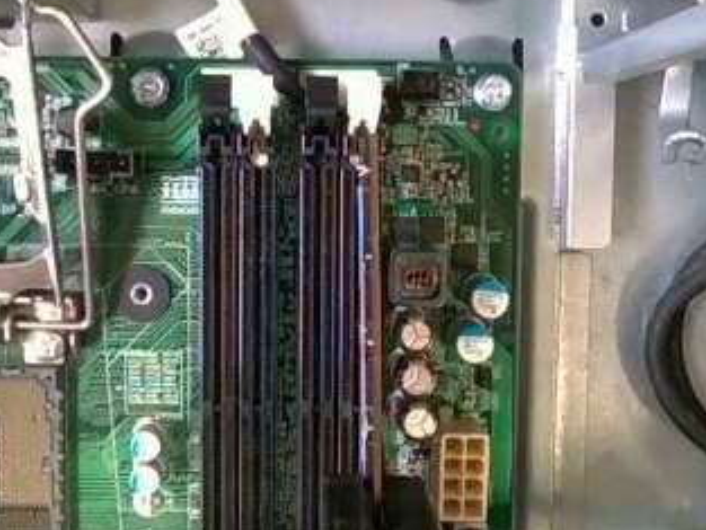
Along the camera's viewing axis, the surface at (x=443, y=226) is 19 cm out.
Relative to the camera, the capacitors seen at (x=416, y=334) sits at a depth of 18 cm.
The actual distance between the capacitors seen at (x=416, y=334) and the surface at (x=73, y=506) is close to 8 cm.
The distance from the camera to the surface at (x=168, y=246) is 19 cm.
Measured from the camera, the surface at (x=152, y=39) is 19 cm away.
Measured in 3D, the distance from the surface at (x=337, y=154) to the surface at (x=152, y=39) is 5 cm.
